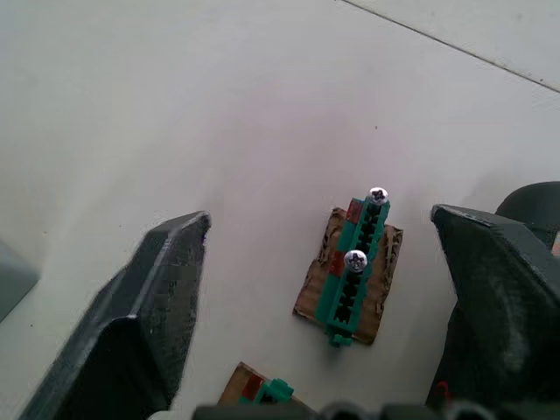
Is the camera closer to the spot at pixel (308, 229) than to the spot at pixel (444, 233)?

no

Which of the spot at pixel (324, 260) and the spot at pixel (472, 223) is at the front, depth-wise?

spot at pixel (472, 223)

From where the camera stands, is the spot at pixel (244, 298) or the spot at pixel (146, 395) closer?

spot at pixel (146, 395)

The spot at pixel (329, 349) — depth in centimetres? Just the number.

10.6

